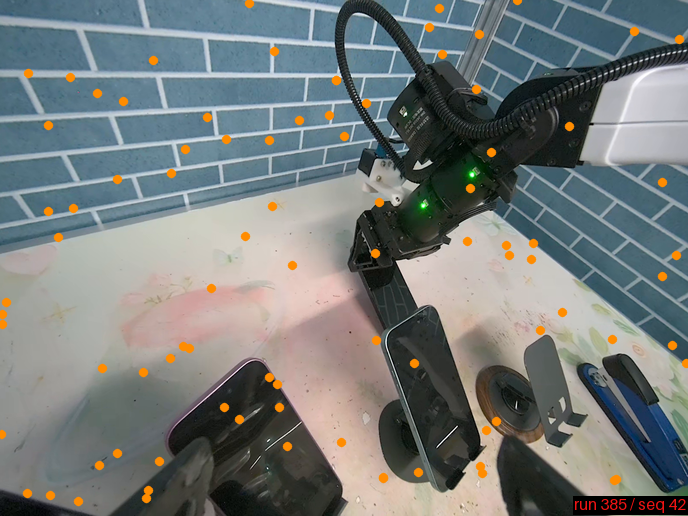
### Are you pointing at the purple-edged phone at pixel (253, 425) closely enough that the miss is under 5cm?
Nope.

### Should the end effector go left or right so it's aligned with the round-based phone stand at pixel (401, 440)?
right

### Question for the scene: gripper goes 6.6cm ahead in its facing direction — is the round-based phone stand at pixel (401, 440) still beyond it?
Yep.

